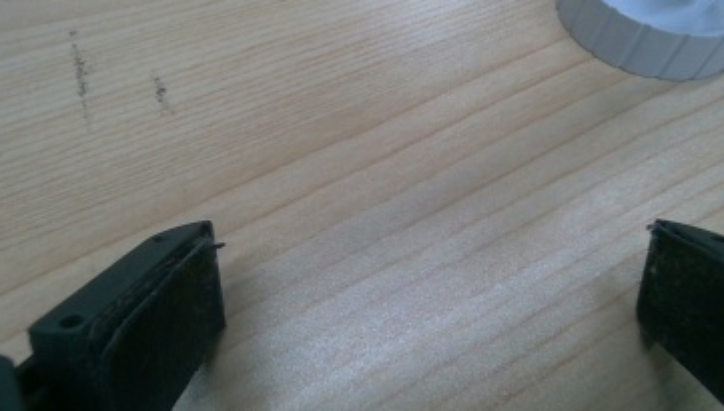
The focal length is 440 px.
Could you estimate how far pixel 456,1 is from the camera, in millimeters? Around 140 millimeters.
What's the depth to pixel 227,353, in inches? Maybe 3.7 inches.
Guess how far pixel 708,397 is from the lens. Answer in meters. The depth is 0.083 meters.
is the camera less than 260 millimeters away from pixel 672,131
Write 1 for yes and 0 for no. 1
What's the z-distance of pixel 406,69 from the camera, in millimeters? 128 millimeters, roughly.
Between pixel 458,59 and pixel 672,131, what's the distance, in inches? Roughly 2.4 inches.
